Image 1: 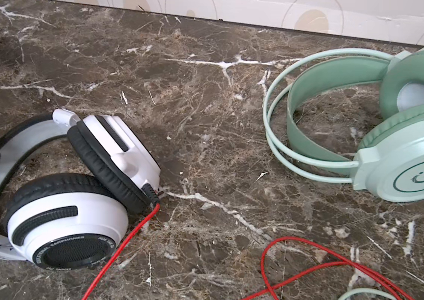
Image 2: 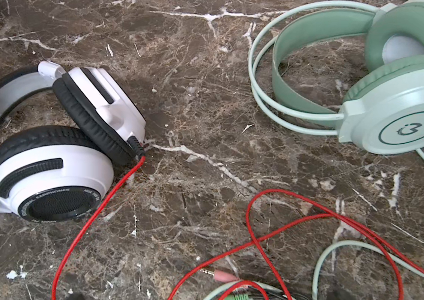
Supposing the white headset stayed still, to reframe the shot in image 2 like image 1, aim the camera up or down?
up
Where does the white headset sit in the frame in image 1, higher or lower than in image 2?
lower
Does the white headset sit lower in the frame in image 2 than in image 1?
no
